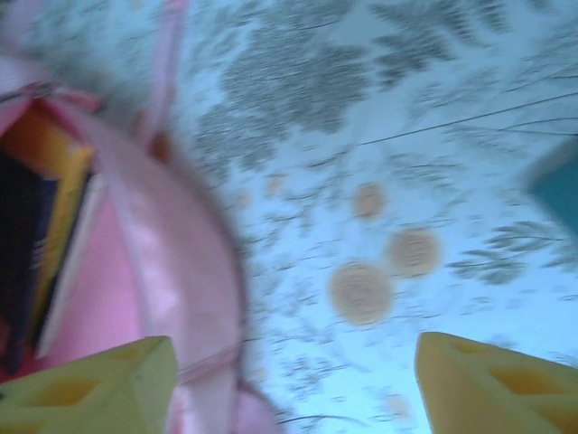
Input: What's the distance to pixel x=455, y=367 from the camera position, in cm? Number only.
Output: 7.3
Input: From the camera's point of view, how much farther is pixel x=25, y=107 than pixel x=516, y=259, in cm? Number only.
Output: 8.3
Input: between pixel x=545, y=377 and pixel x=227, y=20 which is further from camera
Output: pixel x=227, y=20
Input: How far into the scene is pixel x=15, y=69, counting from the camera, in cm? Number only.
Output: 27.1
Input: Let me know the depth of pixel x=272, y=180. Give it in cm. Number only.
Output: 24.2
